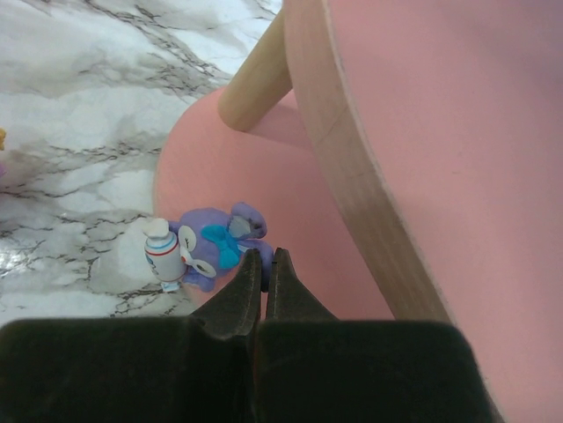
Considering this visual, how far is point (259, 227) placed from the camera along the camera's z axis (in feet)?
0.448

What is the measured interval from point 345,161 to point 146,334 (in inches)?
1.84

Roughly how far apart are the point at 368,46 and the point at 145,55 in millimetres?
229

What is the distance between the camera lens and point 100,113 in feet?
0.736

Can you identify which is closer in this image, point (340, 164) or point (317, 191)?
point (340, 164)

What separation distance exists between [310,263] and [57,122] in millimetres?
186

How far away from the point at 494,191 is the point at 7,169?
0.237 m

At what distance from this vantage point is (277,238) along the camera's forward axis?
236 mm

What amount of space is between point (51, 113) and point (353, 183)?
21.9cm

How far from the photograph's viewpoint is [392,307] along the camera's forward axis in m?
0.075

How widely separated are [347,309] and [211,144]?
0.151 m

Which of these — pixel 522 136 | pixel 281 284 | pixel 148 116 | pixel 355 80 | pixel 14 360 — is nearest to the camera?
pixel 14 360

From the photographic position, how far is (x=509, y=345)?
7.0 centimetres

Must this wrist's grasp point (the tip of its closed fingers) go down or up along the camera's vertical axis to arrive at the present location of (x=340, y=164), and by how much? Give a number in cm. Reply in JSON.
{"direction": "up", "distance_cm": 2.9}

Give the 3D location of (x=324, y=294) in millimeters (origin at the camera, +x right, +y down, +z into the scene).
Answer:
(29, 58, 245)

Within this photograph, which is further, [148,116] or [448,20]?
[148,116]

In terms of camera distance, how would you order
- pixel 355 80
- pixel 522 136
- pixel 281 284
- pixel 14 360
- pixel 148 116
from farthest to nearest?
pixel 148 116 > pixel 281 284 > pixel 522 136 > pixel 355 80 > pixel 14 360

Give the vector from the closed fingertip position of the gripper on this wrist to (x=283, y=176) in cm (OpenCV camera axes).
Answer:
(0.6, -4.6, 9.9)

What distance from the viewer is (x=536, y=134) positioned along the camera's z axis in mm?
86

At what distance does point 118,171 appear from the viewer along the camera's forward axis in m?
0.223

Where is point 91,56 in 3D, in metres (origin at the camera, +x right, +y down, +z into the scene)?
(-0.128, -0.105, 0.228)

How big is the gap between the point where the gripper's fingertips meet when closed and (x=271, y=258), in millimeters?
15

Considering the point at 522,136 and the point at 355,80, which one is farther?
the point at 522,136

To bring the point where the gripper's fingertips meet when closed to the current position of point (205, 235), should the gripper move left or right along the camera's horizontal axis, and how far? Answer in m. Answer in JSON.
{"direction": "left", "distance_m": 0.029}

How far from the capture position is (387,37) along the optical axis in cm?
6.9

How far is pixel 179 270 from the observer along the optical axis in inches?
6.95

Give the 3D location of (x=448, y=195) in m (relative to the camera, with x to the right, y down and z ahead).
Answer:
(0.033, -0.004, 0.069)
